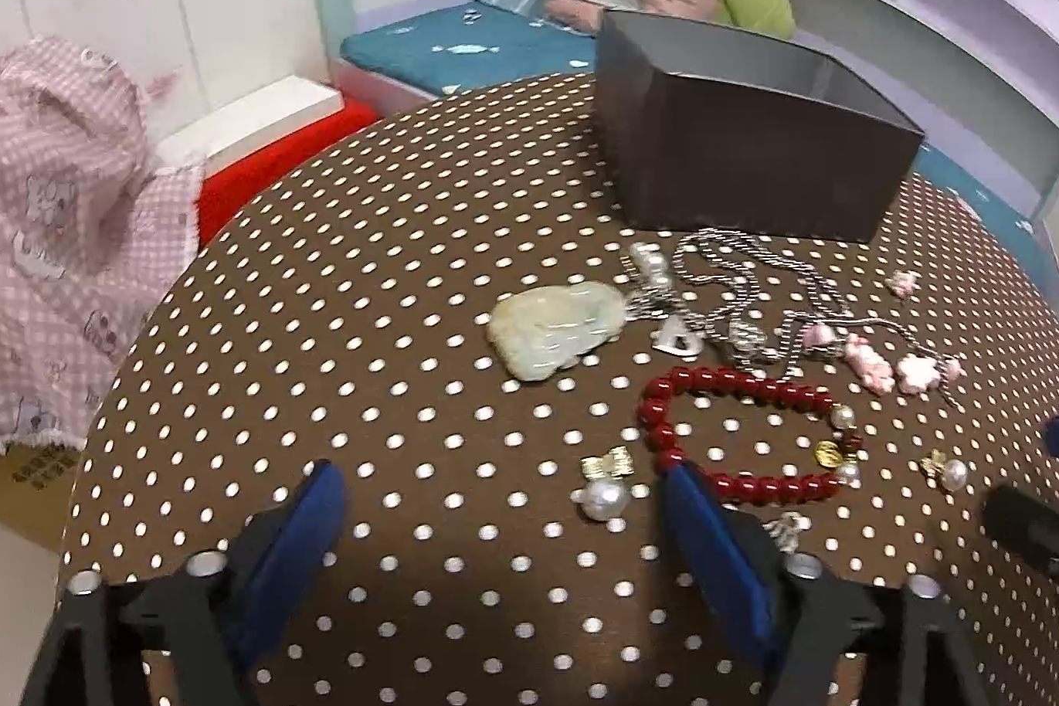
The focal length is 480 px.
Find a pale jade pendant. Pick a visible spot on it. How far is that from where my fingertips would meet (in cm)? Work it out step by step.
Where the fingertips would meet: at (504, 467), depth ≈ 13.1 cm
Pale jade pendant: at (554, 326), depth ≈ 13.9 cm
Forward = object depth - fingertip depth = 13.9 - 13.1 = 0.8 cm
Right of the fingertips ≈ 1.5 cm
Down from the fingertips ≈ -4.0 cm
Straight-line distance = √(forward² + right² + down²) = √(0.8² + 1.5² + (-4.0)²) = 4.3 cm
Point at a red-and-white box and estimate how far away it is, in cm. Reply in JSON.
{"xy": [266, 148], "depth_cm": 91.4}
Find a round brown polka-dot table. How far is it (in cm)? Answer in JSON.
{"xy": [366, 326], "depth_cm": 15.2}
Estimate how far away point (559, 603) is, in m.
0.102
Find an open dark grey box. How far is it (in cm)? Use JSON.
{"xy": [751, 148], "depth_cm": 14.9}
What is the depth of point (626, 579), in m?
0.105
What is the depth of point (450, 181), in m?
0.201
